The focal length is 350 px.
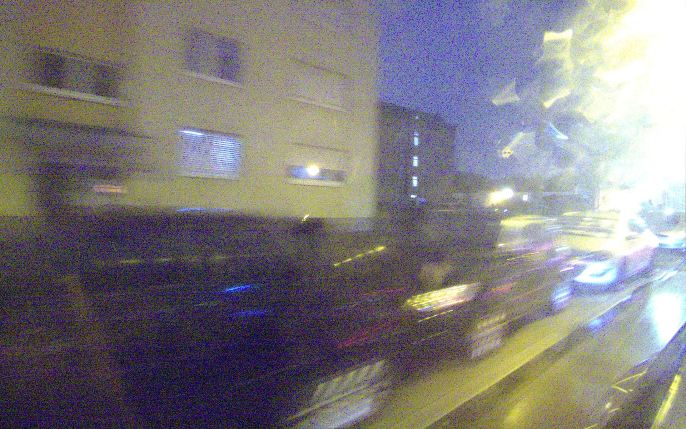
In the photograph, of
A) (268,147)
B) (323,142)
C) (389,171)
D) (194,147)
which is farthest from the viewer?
(389,171)

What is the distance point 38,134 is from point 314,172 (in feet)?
26.0

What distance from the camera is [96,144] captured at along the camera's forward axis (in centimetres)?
795

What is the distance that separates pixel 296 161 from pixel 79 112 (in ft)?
20.3

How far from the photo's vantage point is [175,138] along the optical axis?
9.95 metres

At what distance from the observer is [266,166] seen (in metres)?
11.6

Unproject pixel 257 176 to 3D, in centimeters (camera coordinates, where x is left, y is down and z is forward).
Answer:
(260, -105, 1144)

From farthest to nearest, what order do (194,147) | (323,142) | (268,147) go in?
(323,142)
(268,147)
(194,147)

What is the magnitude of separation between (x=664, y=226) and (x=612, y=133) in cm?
7397

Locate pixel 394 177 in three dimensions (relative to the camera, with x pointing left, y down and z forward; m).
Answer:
(-10.29, -5.90, 65.32)

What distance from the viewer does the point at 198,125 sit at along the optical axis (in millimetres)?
10291

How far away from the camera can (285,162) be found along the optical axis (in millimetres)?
11991

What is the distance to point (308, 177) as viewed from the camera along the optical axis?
513 inches

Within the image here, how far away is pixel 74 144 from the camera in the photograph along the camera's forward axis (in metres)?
7.69

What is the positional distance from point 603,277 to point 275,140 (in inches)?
369

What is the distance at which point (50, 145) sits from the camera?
26.6 feet

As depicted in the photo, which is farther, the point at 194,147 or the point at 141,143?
the point at 194,147

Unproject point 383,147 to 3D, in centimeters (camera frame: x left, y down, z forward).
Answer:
(-815, -1078, 6364)

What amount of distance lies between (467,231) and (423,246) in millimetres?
1485

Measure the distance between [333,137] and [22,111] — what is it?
28.4ft

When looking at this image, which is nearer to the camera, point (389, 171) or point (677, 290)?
point (677, 290)

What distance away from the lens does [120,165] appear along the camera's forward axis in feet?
31.9

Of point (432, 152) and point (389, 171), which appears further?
point (432, 152)
